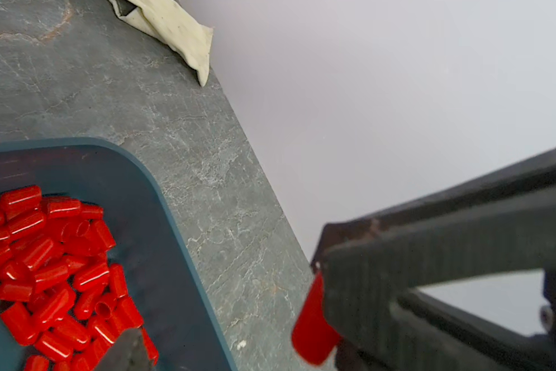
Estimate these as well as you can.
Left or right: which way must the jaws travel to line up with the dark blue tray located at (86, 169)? It's left for the dark blue tray located at (86, 169).
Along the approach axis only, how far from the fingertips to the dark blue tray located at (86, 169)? Looks like 16.6 cm.
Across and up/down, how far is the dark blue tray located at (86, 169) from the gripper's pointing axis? The sideways and vertical offset from the gripper's axis to the dark blue tray located at (86, 169) is 10.5 cm to the left and 5.3 cm down.
